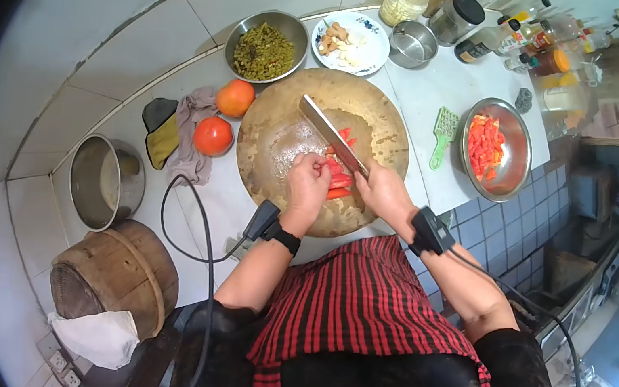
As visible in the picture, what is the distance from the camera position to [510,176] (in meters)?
0.566

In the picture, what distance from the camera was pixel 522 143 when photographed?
20.87 inches

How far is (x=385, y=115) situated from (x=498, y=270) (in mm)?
1782

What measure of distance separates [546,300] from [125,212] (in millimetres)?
2940

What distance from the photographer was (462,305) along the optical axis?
29.2 cm

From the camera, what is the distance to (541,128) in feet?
1.927

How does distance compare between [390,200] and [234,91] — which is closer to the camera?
[390,200]

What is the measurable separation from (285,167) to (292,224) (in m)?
0.144

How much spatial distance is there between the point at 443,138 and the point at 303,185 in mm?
402

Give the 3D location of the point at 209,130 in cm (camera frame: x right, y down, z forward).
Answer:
(-22.0, -13.7, 49.7)

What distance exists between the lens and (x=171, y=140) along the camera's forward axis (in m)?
0.543

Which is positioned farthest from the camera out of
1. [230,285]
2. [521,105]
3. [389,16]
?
[521,105]

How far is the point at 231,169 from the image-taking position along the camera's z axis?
1.899 feet

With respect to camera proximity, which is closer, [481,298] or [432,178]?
[481,298]

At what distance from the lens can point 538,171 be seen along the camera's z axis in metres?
1.390

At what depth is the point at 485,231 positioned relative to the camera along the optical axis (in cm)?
139.6

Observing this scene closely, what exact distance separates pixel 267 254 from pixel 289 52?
18.39 inches

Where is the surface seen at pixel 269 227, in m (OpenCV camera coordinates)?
(-0.063, 0.053, 0.390)

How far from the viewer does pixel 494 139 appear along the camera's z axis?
0.559m

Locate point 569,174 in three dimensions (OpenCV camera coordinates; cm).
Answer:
(257.9, -24.6, 144.5)

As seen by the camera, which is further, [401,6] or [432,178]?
[432,178]

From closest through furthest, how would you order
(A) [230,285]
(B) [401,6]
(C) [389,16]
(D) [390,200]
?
(A) [230,285]
(D) [390,200]
(B) [401,6]
(C) [389,16]

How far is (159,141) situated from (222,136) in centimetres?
19.9
